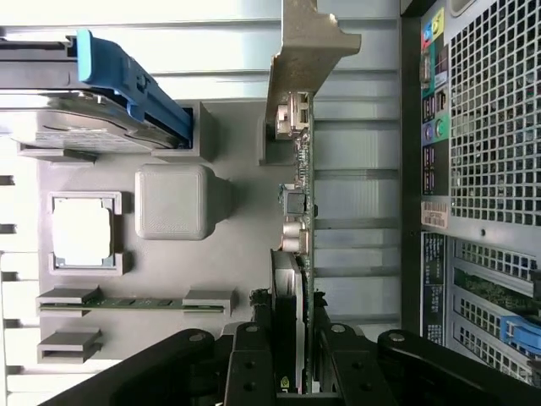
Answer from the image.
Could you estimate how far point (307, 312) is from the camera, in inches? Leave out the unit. 4.9
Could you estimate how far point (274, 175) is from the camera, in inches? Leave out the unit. 10.4
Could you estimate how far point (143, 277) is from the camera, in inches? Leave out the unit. 10.5
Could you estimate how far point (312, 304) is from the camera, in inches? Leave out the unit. 4.8
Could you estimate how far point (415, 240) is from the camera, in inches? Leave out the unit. 10.0
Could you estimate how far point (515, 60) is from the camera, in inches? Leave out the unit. 6.0
